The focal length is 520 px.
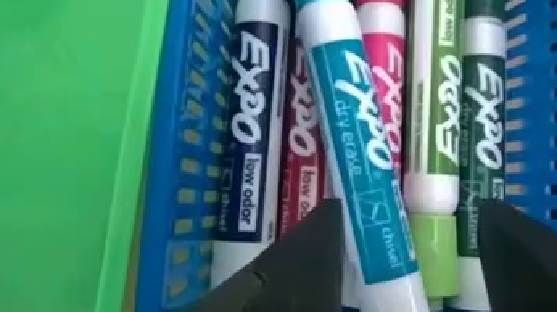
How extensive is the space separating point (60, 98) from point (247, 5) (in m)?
0.063

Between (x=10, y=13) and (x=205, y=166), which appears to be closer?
(x=205, y=166)

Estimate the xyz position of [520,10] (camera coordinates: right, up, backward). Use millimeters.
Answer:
(79, 47, -158)

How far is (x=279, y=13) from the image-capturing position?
0.156 m

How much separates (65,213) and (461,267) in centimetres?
11.8

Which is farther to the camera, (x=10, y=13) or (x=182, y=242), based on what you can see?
(x=10, y=13)

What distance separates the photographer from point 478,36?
16.1 cm

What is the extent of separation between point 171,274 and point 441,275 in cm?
7.7

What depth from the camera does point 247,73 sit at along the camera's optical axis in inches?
6.09

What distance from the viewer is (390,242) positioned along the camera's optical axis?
133mm

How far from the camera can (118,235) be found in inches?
4.48

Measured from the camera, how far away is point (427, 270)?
150 mm

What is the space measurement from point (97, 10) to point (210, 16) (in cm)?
5.1

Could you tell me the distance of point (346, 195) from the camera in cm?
13.8

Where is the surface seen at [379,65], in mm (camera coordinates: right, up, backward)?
(31, 28, -158)

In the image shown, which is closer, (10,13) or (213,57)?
(213,57)

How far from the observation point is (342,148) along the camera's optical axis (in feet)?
0.455

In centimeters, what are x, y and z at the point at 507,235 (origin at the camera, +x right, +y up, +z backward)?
(3.8, -1.3, -8.4)

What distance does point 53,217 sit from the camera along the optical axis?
0.540 ft

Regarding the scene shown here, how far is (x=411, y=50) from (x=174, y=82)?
0.080m

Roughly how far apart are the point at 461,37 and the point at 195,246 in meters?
0.102
